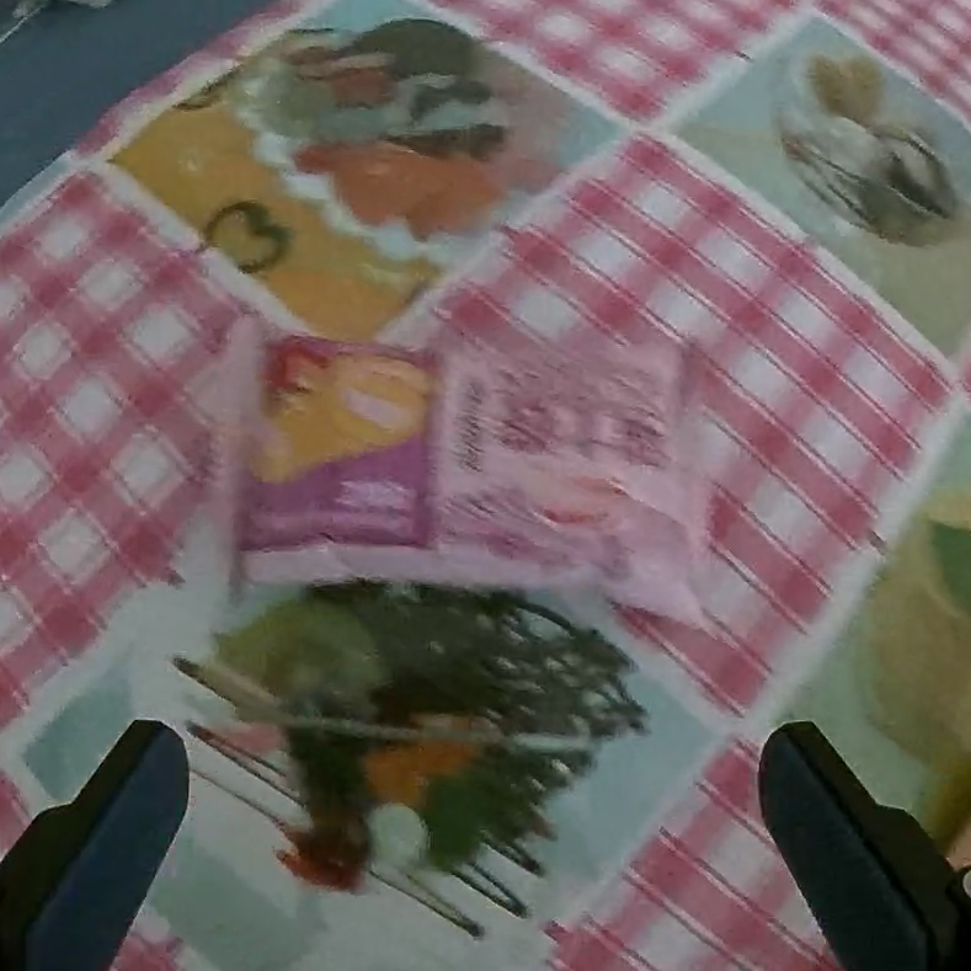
Question: Tell me the width of the pink snack packet @ x=460, y=468 in the real world. (in inches) Roughly is fine. Answer in JSON.
Answer: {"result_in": 2}

Question: What is the depth value of the pink snack packet @ x=460, y=468 (inches)? Roughly is fine. Answer in JSON.
Answer: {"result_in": 5}

Question: From end to end, how long is the pink snack packet @ x=460, y=468 (inches)? Roughly is fine. Answer in JSON.
Answer: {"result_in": 4}

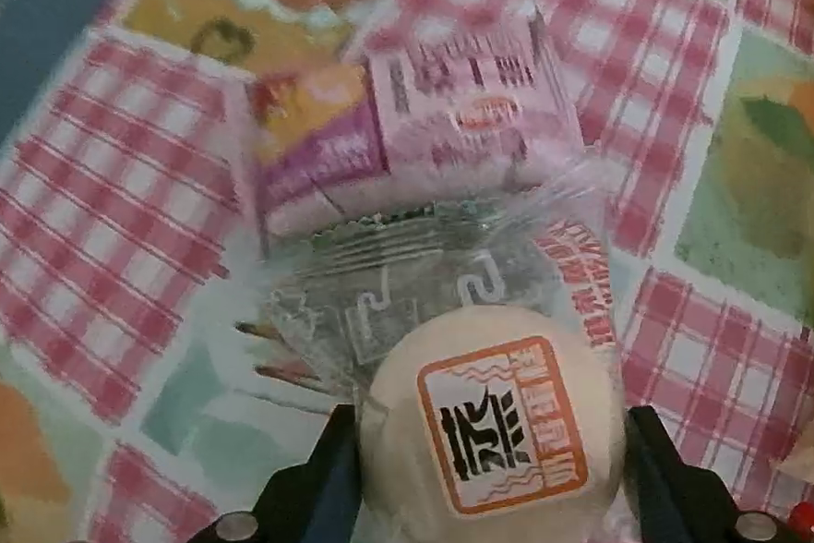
Question: Tell me the width of the orange label @ x=499, y=416 in the real world. (in inches) Roughly is fine. Answer in JSON.
Answer: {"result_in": 1}

Question: What is the depth value of the pink snack packet @ x=463, y=115 (inches)? Roughly is fine. Answer in JSON.
Answer: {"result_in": 6}

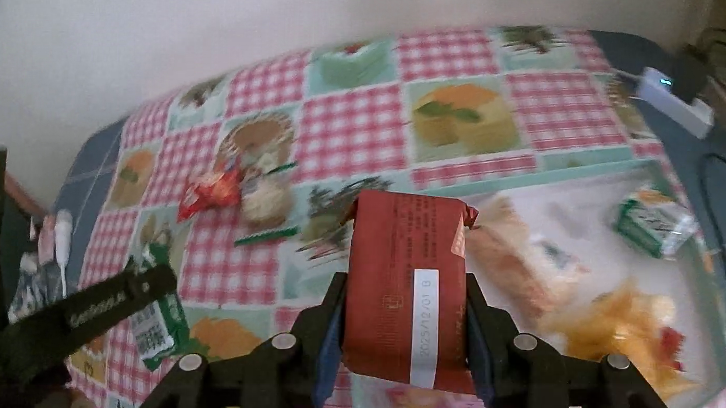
Question: What is the depth value of the white power strip (inches)? Roughly is fine. Answer in JSON.
Answer: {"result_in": 12}

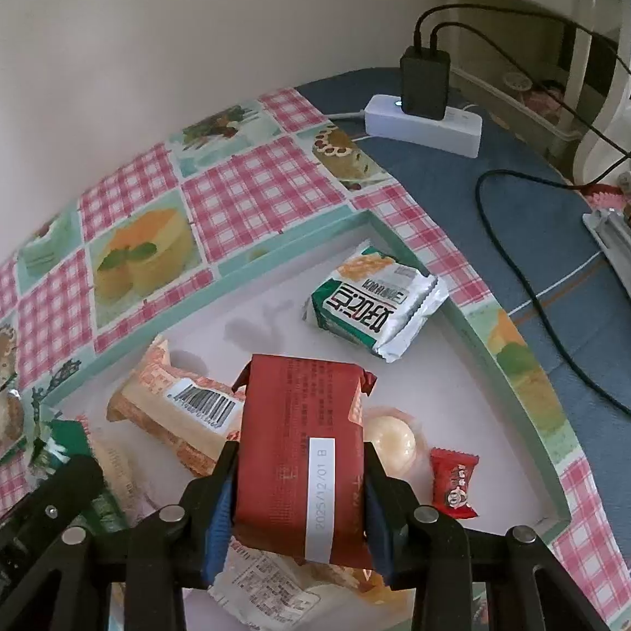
Question: What is the depth value of the red crinkled packet @ x=451, y=468 (inches)? Roughly is fine. Answer in JSON.
Answer: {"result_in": 6}

